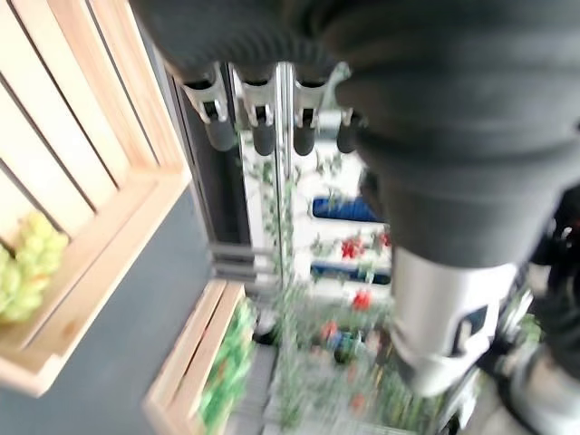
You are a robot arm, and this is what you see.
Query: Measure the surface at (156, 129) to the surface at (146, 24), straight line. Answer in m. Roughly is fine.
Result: Around 0.48 metres, point to point.
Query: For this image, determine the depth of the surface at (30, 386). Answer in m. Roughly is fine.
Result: About 0.27 metres from the camera.
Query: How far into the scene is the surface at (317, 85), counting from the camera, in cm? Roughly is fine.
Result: It's about 13 centimetres away.
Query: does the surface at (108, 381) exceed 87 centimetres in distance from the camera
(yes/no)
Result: no
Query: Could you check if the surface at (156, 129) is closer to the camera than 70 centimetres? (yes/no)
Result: yes
